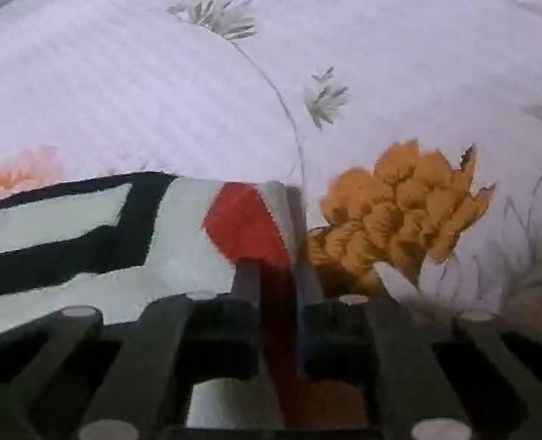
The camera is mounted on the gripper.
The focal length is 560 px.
<question>Range to the point at (400,245)? Answer in a sentence.</question>
<answer>As far as I can tell, the point at (400,245) is 159 millimetres from the camera.</answer>
<question>For this image, determine the depth of the point at (62,177). Answer in a sentence.</question>
<answer>Along the camera's viewing axis, the point at (62,177) is 231 millimetres out.</answer>
<question>Compute the depth of the point at (296,155) in camera coordinates. Answer in a sentence.</question>
<answer>From the lens, the point at (296,155) is about 191 millimetres away.</answer>
<question>Give me the depth of the point at (221,323). Answer in a sentence.</question>
<answer>Looking through the camera, the point at (221,323) is about 99 millimetres away.</answer>
